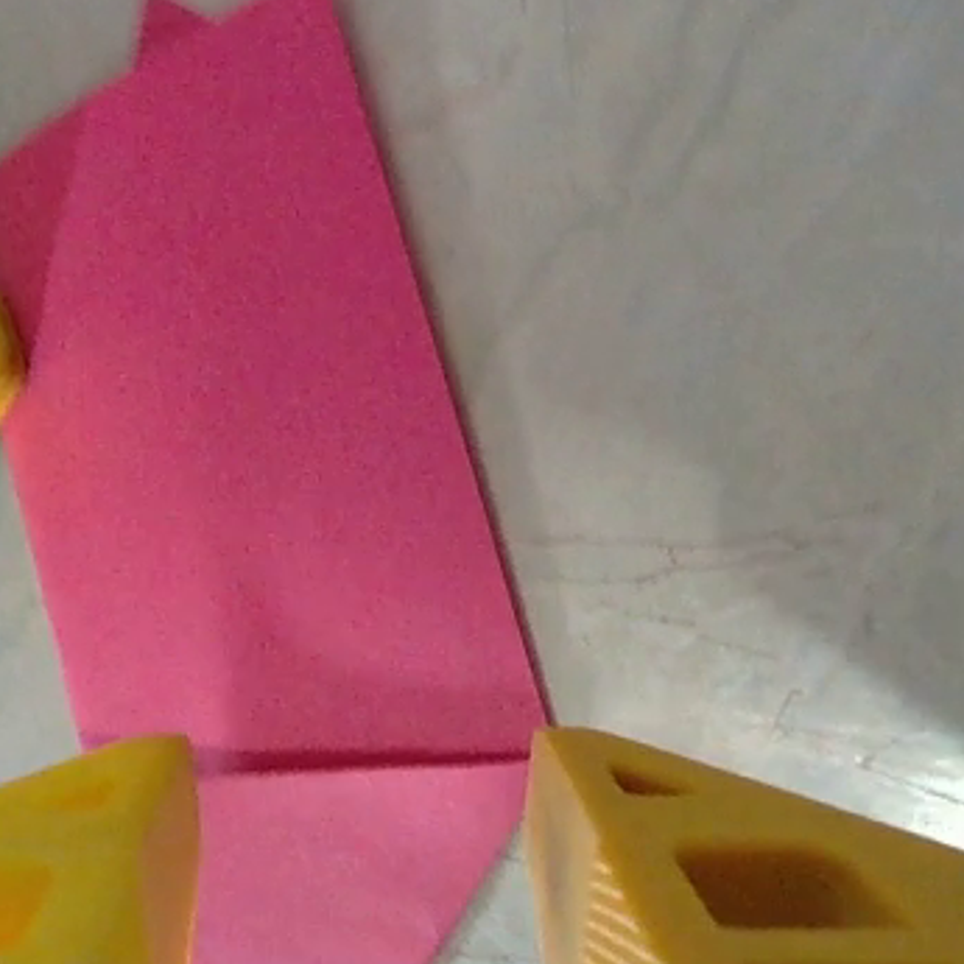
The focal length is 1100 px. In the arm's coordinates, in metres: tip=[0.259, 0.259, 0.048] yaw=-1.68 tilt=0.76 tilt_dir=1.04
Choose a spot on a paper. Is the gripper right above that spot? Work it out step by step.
Paper: at (264, 549)
Where the gripper would land: (586, 649)
Offset right in the picture ≈ -0.046 m
Offset up in the picture ≈ 0.002 m
Picture right, in the arm's axes = (cos(yaw), sin(yaw)) = (cos(-1.68), sin(-1.68)) = (-0.109, -0.994)
Picture up, in the arm's axes = (-sin(yaw), cos(yaw)) = (0.994, -0.109)
Move = offset right · picture right + offset up · picture up = -0.046 · (-0.109, -0.994) + 0.002 · (0.994, -0.109) = (0.007, 0.046) m
New position = tip + move = (0.259, 0.259) + (0.007, 0.046) = (0.266, 0.305) m
Distance to move = √(0.007² + 0.046²) = 0.047 m
Lined up (within 0.02 m)? 0.047 ≥ 0.02, so no
